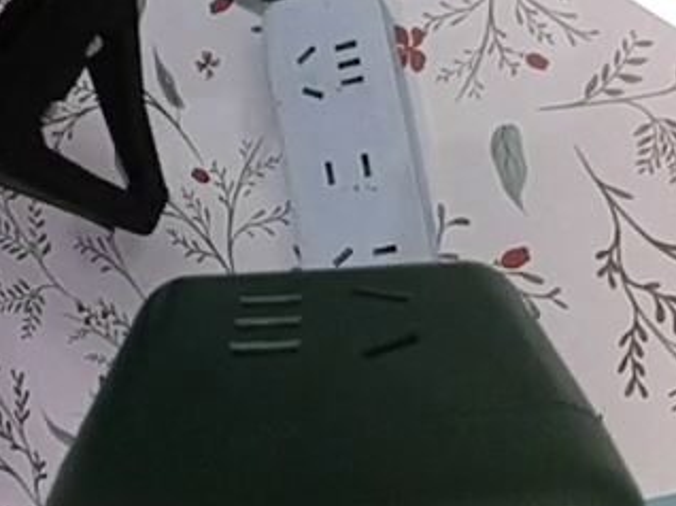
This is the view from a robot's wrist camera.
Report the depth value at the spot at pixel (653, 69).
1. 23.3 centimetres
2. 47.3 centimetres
1. 23.3 centimetres
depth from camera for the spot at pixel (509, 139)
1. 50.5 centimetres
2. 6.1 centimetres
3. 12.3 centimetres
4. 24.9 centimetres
4. 24.9 centimetres
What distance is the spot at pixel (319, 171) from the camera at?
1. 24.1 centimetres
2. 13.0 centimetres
1. 24.1 centimetres
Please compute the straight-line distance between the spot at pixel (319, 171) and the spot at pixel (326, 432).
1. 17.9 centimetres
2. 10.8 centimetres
1. 17.9 centimetres
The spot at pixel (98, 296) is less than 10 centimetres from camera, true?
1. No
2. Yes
1. No
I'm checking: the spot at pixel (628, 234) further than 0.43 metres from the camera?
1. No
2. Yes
1. No
